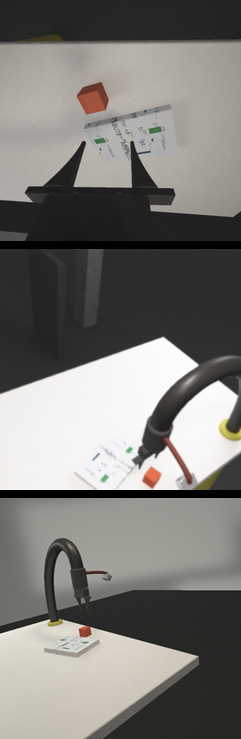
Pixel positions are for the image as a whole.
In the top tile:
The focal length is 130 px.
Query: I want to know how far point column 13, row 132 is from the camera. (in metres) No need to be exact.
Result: Point column 13, row 132 sits about 0.34 metres away.
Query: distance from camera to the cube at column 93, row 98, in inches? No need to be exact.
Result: Around 9 inches.
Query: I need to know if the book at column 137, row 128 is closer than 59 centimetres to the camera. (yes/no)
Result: Yes.
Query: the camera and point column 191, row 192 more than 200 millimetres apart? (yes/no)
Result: Yes.
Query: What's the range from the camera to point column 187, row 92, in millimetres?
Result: Estimated at 246 millimetres.
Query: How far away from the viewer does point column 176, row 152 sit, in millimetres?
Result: I'd estimate 317 millimetres.
